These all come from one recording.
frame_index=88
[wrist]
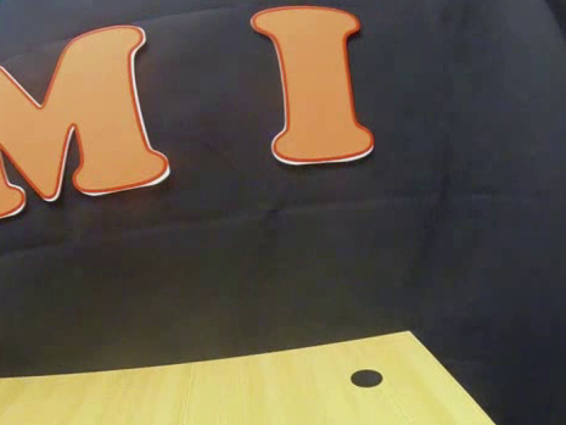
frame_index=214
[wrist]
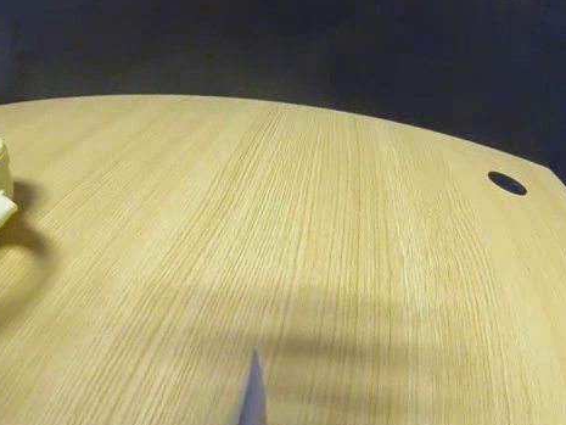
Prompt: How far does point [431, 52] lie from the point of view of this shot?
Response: Around 480 mm.

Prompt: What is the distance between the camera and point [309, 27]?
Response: Around 492 mm.

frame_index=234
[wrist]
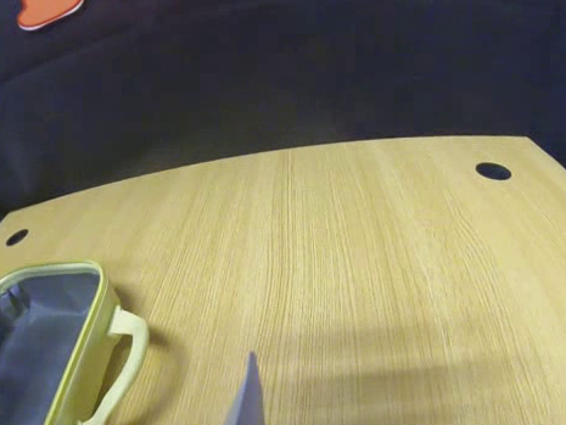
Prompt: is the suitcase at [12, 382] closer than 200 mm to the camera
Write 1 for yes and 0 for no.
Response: 0

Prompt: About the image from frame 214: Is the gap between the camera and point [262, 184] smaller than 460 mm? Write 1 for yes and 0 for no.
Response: 1

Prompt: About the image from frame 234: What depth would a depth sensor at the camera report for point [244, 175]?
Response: Around 639 mm.

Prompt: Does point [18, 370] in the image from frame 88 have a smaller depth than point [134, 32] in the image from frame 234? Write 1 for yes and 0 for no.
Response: 0

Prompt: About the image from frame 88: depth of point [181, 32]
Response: Around 554 mm.

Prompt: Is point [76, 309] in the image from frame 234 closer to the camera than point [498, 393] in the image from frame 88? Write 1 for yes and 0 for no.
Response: 1

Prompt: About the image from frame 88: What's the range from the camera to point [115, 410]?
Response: Around 512 mm.

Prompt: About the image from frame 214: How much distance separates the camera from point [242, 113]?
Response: Around 524 mm.

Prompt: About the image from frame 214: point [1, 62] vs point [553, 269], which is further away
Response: Point [1, 62].

